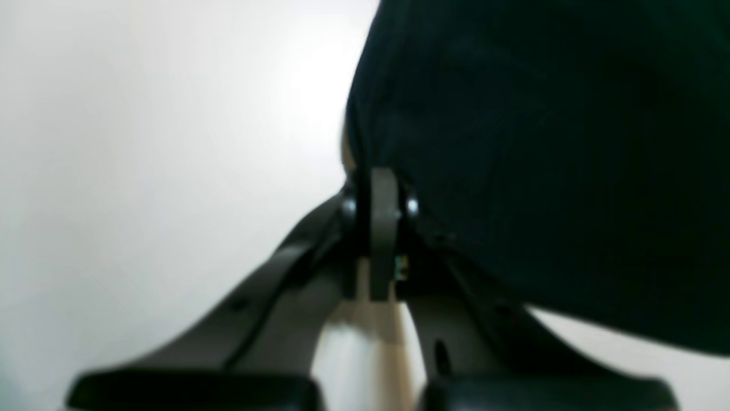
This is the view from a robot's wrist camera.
- range to the point at (477, 216): 17 centimeters
- farther from camera (the point at (505, 193) vs the point at (243, 311)): The point at (505, 193)
- the point at (484, 349) depth from viewpoint: 6 centimeters
